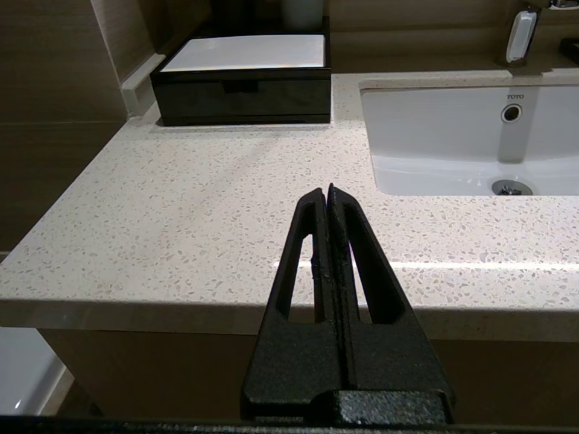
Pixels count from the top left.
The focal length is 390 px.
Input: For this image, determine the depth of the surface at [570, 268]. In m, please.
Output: 0.290 meters
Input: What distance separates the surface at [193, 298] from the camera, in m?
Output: 0.288 meters
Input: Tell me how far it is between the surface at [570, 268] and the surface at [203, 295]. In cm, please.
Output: 27.5 centimeters
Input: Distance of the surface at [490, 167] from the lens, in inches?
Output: 26.1 inches
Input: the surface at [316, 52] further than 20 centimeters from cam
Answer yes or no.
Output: Yes
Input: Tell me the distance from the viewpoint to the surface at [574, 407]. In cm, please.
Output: 36.4 centimeters
